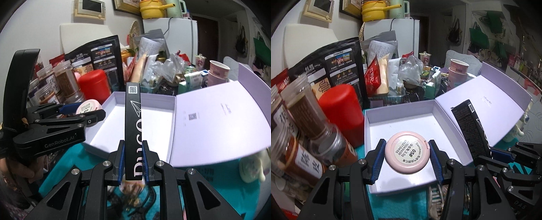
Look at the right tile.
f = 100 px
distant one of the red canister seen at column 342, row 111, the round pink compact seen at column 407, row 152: The red canister.
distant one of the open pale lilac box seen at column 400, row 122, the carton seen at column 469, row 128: The open pale lilac box.
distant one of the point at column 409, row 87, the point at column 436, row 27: The point at column 436, row 27.
